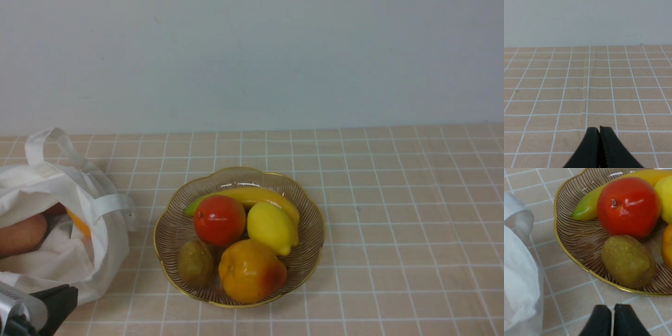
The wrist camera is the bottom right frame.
Question: Quick one: the bag located at [524, 284] nearer the lens than pixel [610, 271]? True or false?
Answer: true

Question: Quick one: pixel [609, 244] or pixel [512, 191], which is farther out from the camera?
Answer: pixel [512, 191]

Question: is the camera less than 0.16 m away from pixel [539, 283]
True or false?
Answer: false

Question: what depth is pixel [571, 333] at
Measure in meters.
Answer: 0.302 m

Question: what's the real distance the bag located at [524, 284] to pixel [615, 287]
Measure in meters.
Answer: 0.118 m

